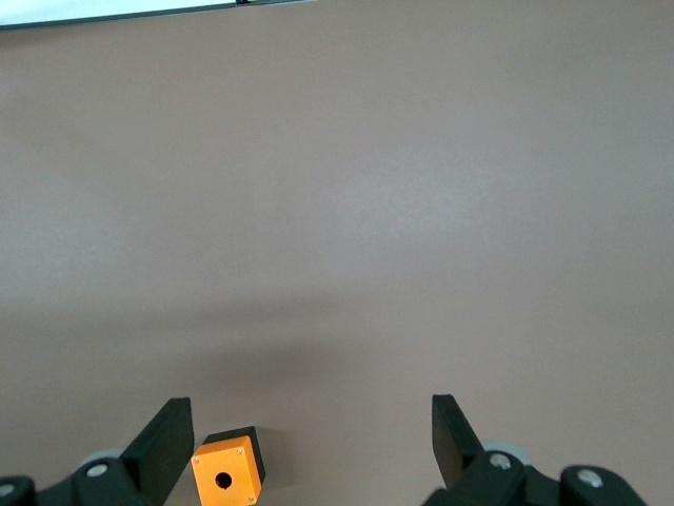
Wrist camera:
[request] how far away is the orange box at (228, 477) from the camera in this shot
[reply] 52.9 centimeters
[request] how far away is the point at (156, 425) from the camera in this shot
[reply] 12.8 centimeters
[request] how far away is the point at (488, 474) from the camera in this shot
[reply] 9.9 centimeters
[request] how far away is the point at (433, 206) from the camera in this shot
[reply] 56.6 centimeters
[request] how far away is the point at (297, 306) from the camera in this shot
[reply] 57.6 centimeters
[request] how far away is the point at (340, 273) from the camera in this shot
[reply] 57.3 centimeters
